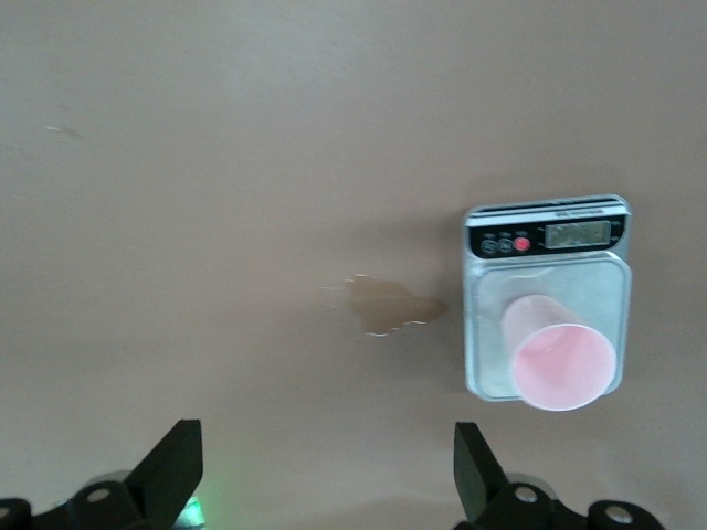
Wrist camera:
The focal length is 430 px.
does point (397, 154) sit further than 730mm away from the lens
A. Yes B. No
B
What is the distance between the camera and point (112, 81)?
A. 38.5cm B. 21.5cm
A
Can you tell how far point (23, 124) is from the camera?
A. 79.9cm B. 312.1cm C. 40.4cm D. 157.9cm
C
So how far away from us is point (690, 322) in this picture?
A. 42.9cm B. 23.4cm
A
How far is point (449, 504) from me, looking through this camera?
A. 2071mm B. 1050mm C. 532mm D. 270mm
C
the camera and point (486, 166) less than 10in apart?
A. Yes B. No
B
